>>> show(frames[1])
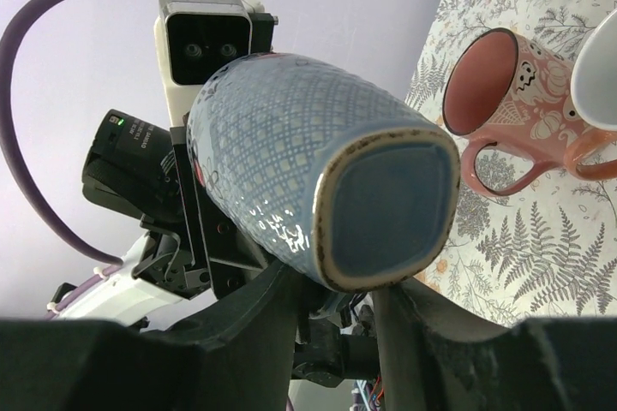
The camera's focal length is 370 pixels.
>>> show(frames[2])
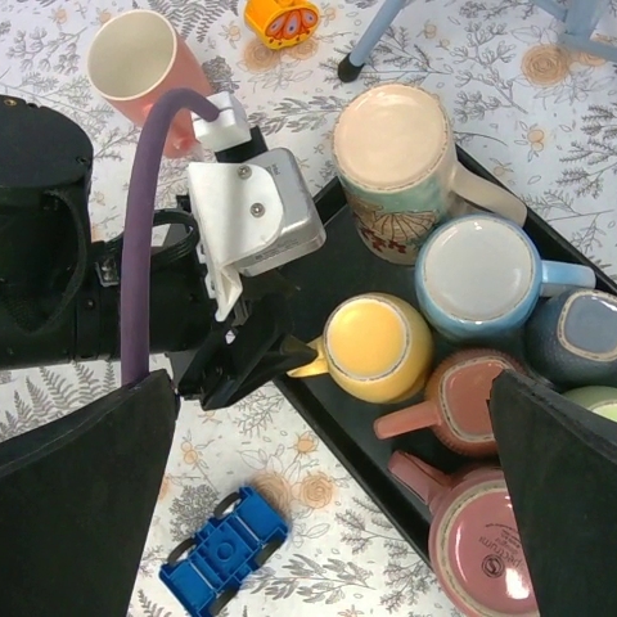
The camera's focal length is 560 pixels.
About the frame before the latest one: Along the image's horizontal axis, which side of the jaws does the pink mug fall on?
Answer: Right.
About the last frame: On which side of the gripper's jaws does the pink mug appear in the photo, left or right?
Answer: Left.
